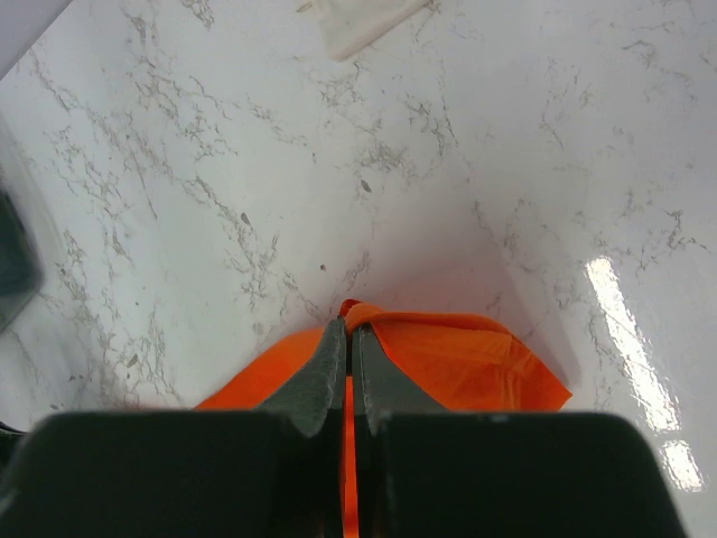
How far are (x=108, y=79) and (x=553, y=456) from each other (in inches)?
22.75

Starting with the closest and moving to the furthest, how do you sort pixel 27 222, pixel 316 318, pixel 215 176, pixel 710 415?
pixel 710 415
pixel 316 318
pixel 215 176
pixel 27 222

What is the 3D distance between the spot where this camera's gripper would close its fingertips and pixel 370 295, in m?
0.22

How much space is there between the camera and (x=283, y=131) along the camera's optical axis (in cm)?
39.0

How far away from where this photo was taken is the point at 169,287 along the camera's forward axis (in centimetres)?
47.2

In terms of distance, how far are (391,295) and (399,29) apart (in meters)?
0.21

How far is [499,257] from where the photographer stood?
324 mm

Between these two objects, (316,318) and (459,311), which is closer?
(459,311)

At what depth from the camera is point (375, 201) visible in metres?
0.36

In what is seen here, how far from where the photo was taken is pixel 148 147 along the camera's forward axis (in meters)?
0.46

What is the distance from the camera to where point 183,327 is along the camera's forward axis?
1.541 ft

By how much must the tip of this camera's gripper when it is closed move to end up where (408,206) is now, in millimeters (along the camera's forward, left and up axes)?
(201, -43, 71)

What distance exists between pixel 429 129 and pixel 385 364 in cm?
27.1

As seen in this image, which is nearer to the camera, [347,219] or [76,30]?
[347,219]

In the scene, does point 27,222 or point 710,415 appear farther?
point 27,222

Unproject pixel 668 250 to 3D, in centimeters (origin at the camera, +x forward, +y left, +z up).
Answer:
(27.9, -20.0, 1.3)

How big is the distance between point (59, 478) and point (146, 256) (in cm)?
49.9

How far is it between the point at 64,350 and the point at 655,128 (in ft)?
2.20

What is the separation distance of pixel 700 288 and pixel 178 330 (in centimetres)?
46.0

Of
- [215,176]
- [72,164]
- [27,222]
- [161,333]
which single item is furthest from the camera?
[27,222]

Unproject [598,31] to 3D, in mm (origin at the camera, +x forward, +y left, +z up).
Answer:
(282, -158, 155)

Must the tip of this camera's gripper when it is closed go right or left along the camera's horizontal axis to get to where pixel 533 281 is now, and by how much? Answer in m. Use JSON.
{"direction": "right", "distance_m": 0.130}

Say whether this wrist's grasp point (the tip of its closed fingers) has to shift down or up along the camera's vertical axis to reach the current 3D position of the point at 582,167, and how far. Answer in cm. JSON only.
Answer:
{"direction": "up", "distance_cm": 9.0}

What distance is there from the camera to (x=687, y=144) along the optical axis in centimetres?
26.9

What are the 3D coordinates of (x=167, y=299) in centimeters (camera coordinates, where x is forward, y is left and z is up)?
(47.5, 20.6, -3.2)

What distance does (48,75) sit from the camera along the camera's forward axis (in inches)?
20.50

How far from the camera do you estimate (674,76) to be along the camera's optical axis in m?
0.27
